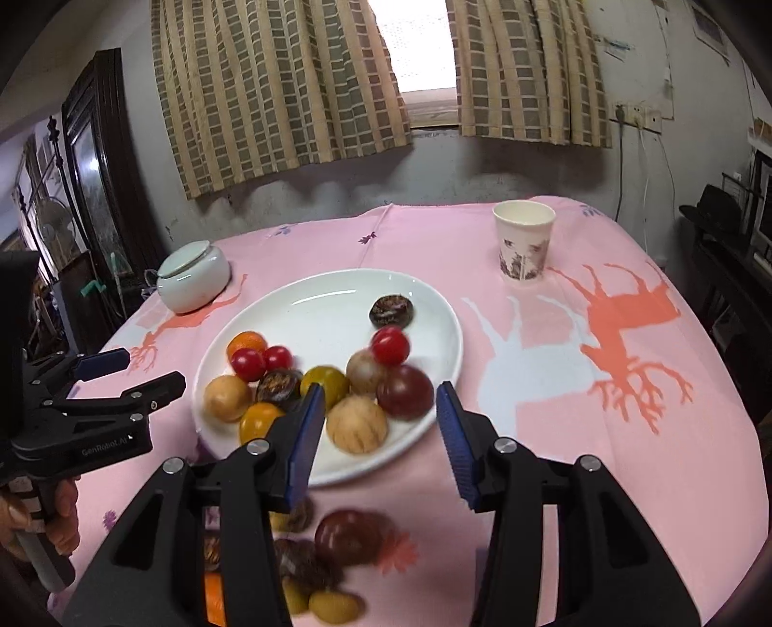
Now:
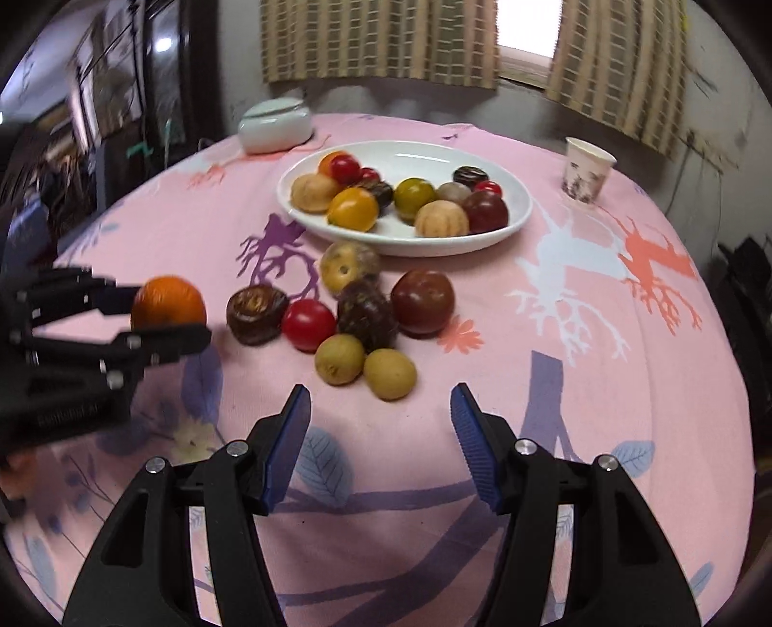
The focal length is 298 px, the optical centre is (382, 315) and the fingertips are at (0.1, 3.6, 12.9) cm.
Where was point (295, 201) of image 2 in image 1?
[209, 414]
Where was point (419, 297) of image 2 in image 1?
[336, 549]
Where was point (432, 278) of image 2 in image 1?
[345, 527]
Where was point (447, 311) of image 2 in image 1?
[370, 548]
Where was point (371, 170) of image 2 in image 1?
[279, 349]
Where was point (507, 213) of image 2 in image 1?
[429, 386]
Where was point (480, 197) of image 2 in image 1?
[392, 377]
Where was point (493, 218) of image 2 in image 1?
[410, 403]
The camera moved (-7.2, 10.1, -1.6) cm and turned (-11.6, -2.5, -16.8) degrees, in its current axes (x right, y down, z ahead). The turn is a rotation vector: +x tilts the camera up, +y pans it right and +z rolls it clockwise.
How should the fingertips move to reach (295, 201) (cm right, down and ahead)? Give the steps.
Same point in image 1: (209, 414)
Lens distortion: too large to triangulate
Depth by eye ≈ 24.9 cm
Right of the camera ≈ -7.9 cm
Down from the camera ≈ -10.4 cm
Offset = (right, down, depth) - fingertips = (-7.9, -10.4, 24.9) - (0.1, 3.6, 12.9) = (-8.0, -14.0, 12.0) cm
If I closed now, would that point be between the fingertips? no
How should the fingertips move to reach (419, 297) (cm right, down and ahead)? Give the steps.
Same point in image 1: (336, 549)
Lens distortion: too large to triangulate
Depth by eye ≈ 16.6 cm
Right of the camera = (x - centre x) × depth / focal length = (419 - 382) × 16.6 / 298 = 2.1 cm
Down from the camera = (y - centre y) × depth / focal length = (297 - 315) × 16.6 / 298 = -1.0 cm
Offset = (right, down, depth) - fingertips = (2.1, -1.0, 16.6) - (0.1, 3.6, 12.9) = (2.0, -4.6, 3.7) cm
If I closed now, would that point be between the fingertips? no
